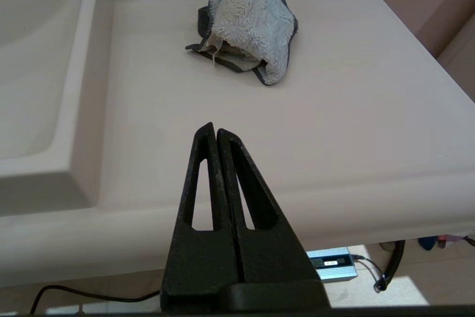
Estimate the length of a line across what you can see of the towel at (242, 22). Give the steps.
True size ≈ 9.6 cm
Edges: (206, 6), (290, 43)
Size in the image = √((290 − 206)² + (43 − 6)²) = 92 px
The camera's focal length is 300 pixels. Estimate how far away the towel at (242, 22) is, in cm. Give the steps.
Distance from the camera = focal length × true size / size in the image = 300 × 9.6 / 92 = 31.3 cm
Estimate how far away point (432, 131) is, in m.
0.279
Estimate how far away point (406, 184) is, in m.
0.249
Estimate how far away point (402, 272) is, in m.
0.984
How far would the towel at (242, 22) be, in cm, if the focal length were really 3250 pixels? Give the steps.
Distance from the camera = focal length × true size / size in the image = 3250 × 9.6 / 92 = 339.1 cm
